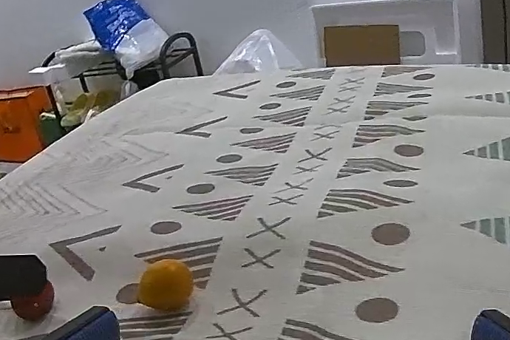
Question: Ignore everything else; how wide is the small orange fruit at x=167, y=284? Measure in centimetres.
Answer: 2.6cm.

Question: Depth reading at the small orange fruit at x=167, y=284? Measure in centimetres.
Answer: 25.1cm.

